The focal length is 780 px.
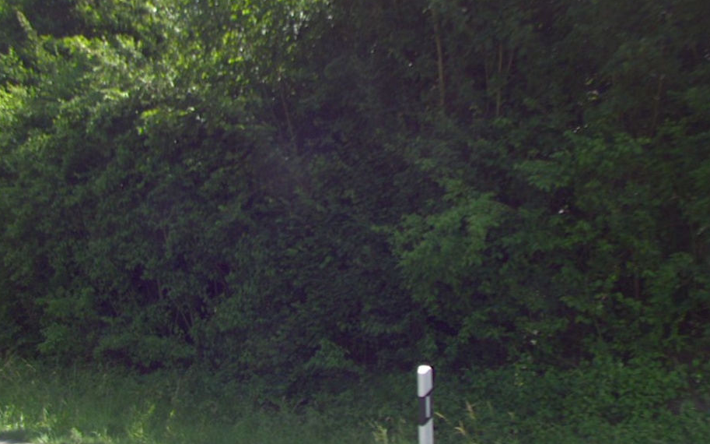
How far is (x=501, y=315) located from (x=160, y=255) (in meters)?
6.78

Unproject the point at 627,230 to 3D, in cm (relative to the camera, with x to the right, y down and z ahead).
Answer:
(356, 15, 1111)

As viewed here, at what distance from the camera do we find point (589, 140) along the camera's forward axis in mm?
10048

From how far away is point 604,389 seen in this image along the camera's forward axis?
33.0 feet

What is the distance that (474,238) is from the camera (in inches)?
368

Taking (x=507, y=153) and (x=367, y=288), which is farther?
(x=367, y=288)

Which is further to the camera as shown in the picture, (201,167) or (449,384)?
(201,167)

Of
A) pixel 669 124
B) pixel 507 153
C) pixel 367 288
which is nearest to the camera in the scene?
pixel 669 124

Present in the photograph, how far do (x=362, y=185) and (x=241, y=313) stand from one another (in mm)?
3125

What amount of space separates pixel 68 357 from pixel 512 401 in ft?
34.0

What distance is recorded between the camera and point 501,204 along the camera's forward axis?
10.1m

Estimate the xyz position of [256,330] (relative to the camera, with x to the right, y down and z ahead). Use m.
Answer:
(-1.68, 1.80, 13.12)

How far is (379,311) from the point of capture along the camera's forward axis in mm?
11937

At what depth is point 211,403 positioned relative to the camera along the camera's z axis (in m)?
11.6

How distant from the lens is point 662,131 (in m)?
9.98

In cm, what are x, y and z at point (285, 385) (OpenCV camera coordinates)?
(-106, 243, 1169)

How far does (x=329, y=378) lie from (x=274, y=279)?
1812 millimetres

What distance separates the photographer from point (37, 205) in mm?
15867

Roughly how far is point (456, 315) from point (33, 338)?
10.7 m

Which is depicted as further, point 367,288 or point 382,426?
point 367,288

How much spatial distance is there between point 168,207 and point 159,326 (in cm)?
228

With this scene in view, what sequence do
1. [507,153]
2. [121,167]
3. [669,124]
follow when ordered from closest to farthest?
[669,124], [507,153], [121,167]

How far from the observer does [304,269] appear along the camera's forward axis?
12310 millimetres
